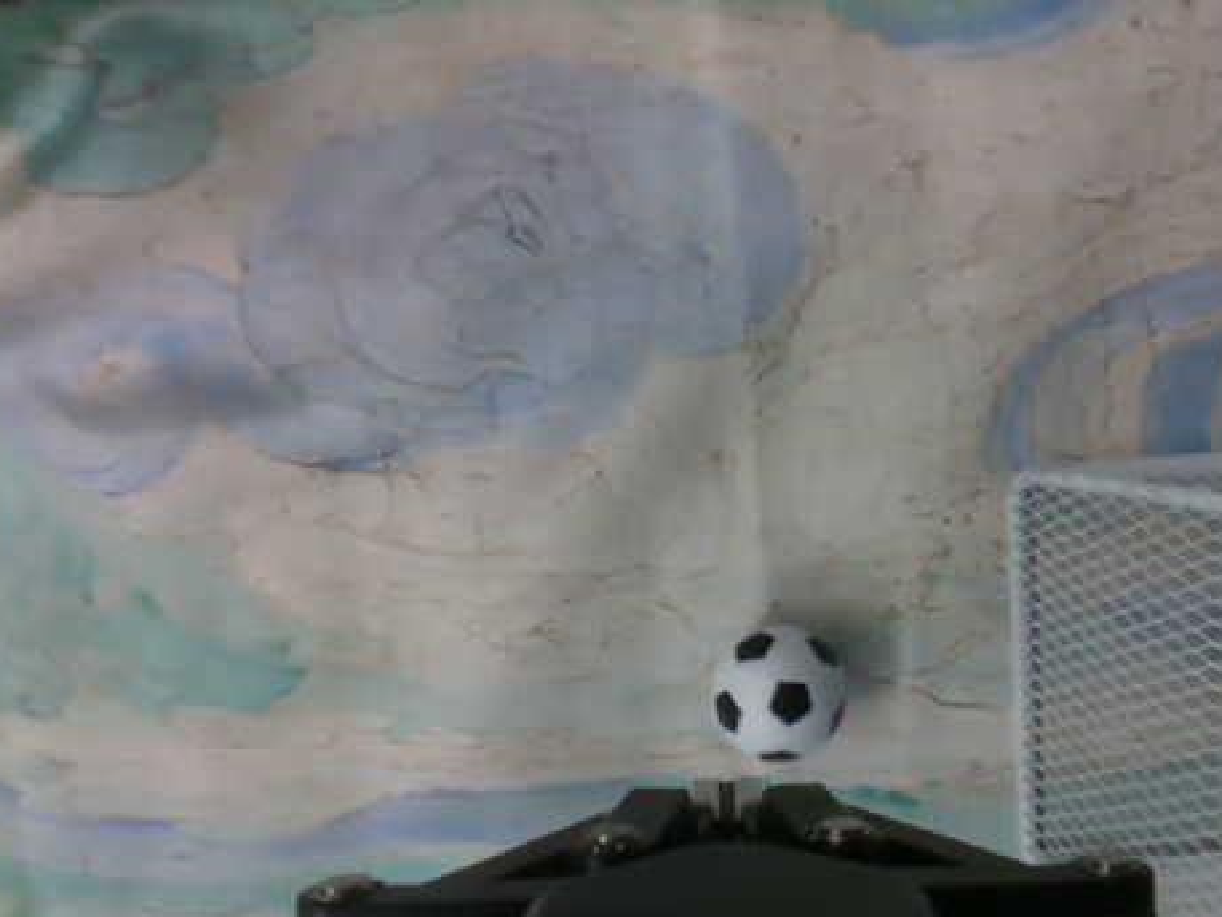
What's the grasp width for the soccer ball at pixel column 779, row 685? 33 millimeters.
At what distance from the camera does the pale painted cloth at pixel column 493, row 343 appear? 320 millimeters.
